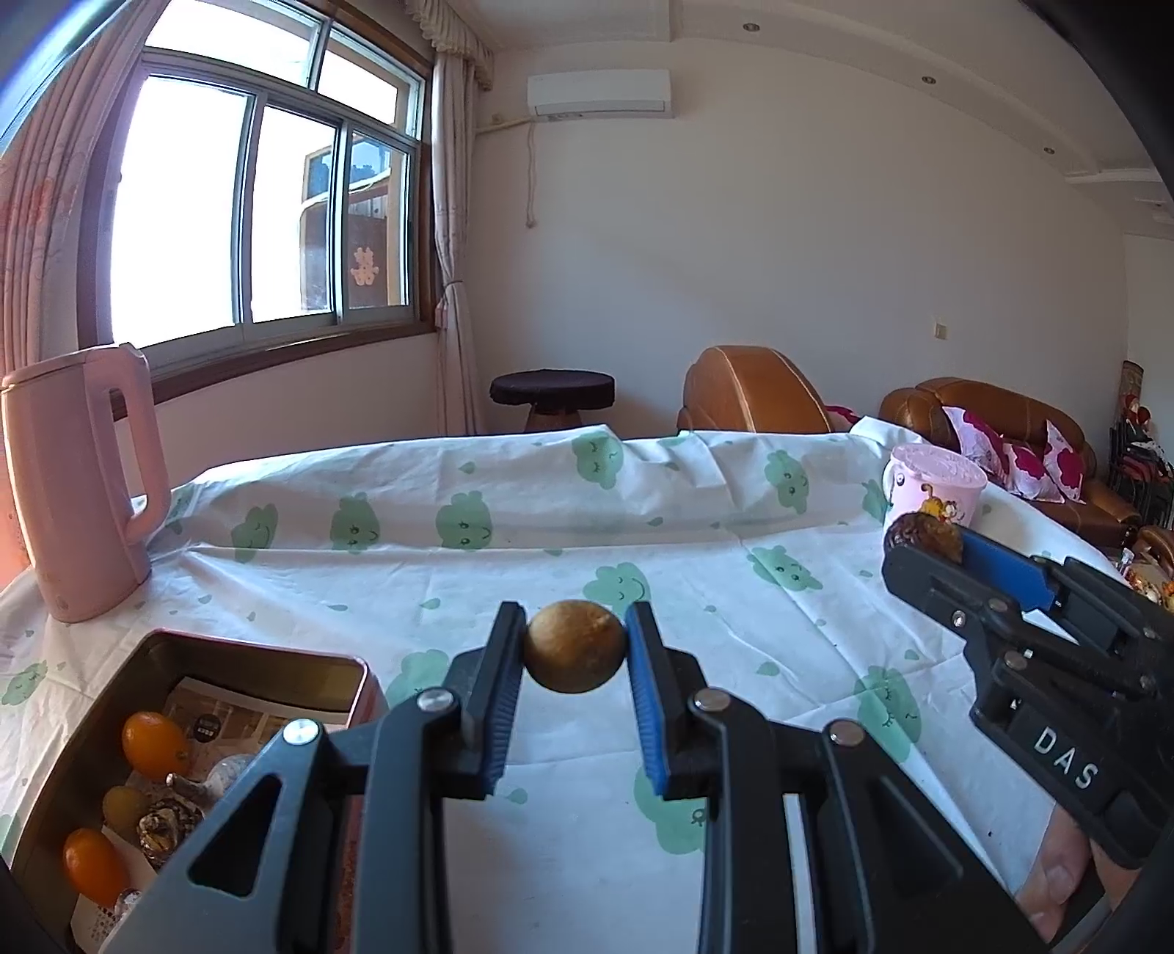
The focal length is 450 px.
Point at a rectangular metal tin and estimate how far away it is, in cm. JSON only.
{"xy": [243, 650], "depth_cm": 16.2}
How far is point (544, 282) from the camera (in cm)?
226.3
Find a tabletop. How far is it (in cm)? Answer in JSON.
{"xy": [514, 558], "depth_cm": 32.5}
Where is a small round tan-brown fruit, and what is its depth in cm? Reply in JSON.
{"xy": [574, 646], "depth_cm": 10.3}
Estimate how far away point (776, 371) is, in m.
1.27
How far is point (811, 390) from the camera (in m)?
1.22
